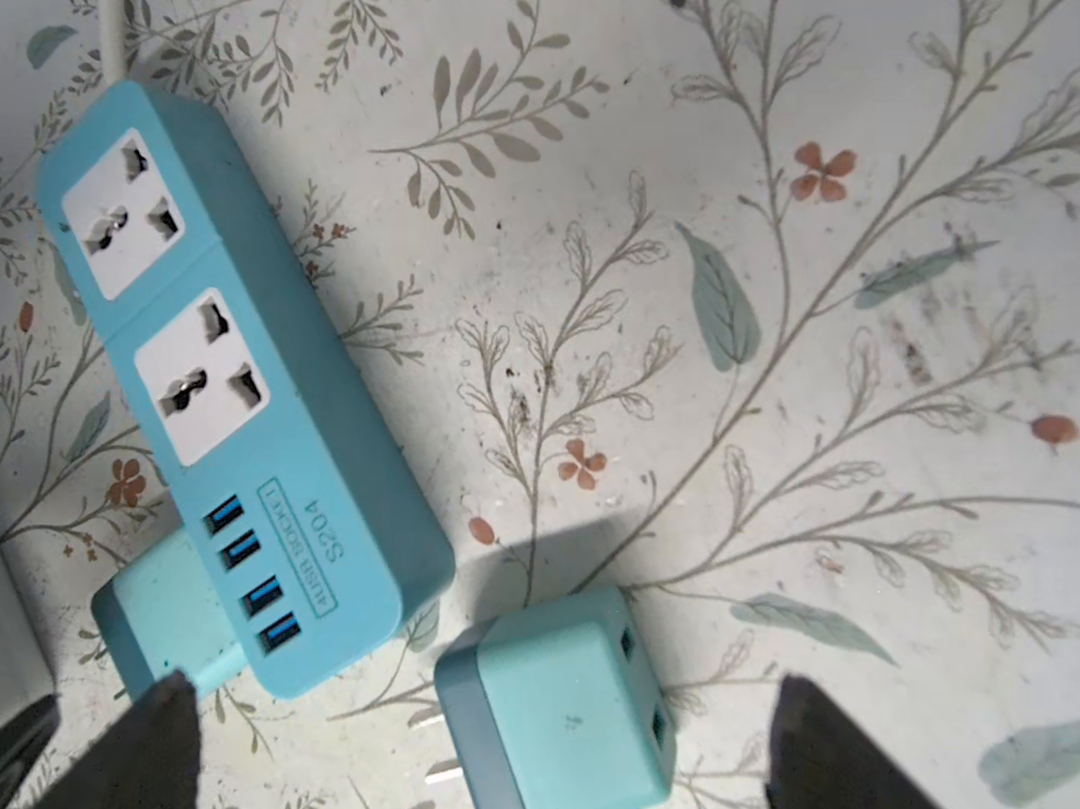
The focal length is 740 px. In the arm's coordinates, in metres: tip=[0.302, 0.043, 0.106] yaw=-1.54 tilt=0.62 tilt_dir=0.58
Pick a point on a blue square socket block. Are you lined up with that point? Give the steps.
Blue square socket block: at (549, 690)
Where the gripper would land if lowered straight down: (615, 529)
Offset right in the image ≈ -0.010 m
Offset up in the image ≈ -0.028 m
Image right, in the arm's axes = (cos(yaw), sin(yaw)) = (cos(-1.54), sin(-1.54)) = (0.031, -1.000)
Image up, in the arm's axes = (-sin(yaw), cos(yaw)) = (1.000, 0.031)
Move = offset right * image right + offset up * image up = -0.010 * (0.031, -1.000) + (-0.028) * (1.000, 0.031) = (-0.028, 0.009) m
New position = tip + move = (0.302, 0.043) + (-0.028, 0.009) = (0.274, 0.052) m
Length of the move = sqrt((-0.028)^2 + 0.009^2) = 0.029 m
Lined up (within 0.02 m)? 0.029 >= 0.02, so no
